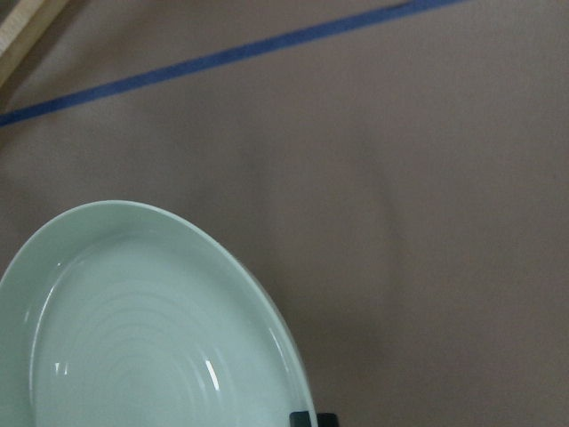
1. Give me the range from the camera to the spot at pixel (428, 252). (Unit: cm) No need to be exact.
21 cm
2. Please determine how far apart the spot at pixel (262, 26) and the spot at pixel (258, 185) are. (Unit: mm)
101 mm
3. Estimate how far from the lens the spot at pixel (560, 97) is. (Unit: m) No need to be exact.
0.20 m
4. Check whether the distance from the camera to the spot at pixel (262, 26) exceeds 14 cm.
yep
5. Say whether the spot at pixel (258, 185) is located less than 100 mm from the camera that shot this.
nope
